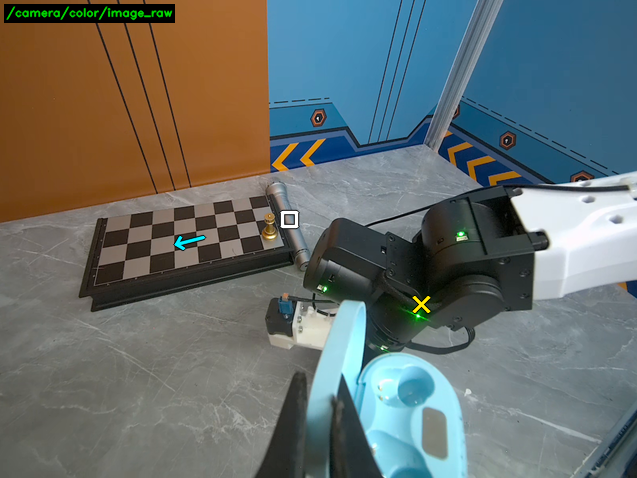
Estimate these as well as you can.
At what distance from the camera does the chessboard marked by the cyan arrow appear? The depth is 45.5 centimetres.
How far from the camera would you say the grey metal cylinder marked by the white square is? 53.4 centimetres, roughly.
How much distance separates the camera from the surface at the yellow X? The depth is 21.1 centimetres.
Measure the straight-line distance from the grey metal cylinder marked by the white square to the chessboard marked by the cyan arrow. About 20.3 centimetres apart.
